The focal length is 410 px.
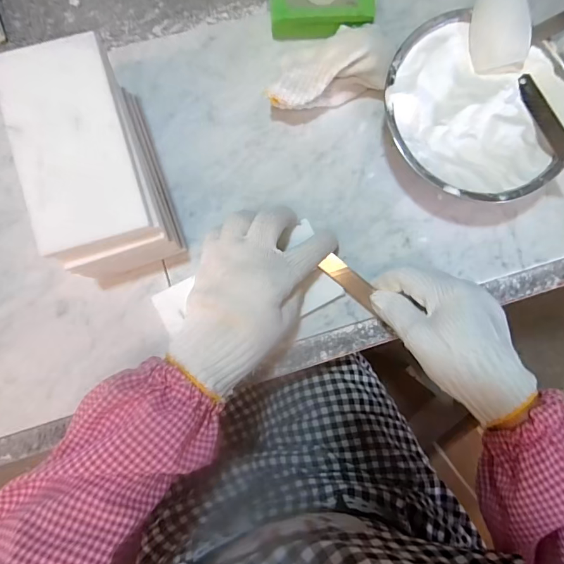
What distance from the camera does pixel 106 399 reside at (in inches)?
10.80

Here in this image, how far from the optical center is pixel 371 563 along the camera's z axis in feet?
0.708

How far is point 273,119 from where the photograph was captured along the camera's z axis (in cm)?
37.7

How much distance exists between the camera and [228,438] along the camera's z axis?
0.484m

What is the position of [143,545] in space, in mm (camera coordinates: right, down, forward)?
(-129, 249, 405)

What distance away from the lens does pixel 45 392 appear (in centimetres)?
36.0

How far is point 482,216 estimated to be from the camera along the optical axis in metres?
0.367

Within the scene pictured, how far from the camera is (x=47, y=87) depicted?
0.992 ft

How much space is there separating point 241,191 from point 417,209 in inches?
6.42

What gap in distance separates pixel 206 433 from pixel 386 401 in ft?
0.741

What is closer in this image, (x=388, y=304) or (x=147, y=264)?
(x=388, y=304)

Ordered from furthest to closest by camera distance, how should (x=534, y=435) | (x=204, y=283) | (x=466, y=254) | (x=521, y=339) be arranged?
(x=521, y=339)
(x=466, y=254)
(x=204, y=283)
(x=534, y=435)

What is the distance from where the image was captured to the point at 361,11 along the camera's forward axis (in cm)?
35.6

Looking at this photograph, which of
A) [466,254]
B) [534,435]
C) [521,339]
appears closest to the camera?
[534,435]

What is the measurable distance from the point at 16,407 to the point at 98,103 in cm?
25.6

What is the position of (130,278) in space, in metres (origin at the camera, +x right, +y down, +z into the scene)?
(-0.130, -0.003, 0.367)

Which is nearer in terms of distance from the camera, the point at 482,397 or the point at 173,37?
the point at 482,397

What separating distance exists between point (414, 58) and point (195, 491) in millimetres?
460

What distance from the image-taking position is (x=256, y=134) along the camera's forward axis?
0.377 m

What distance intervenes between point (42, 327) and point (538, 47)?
19.26 inches

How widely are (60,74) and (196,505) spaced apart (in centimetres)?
39.8

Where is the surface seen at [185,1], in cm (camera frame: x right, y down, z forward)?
(-9.3, -27.5, 40.2)
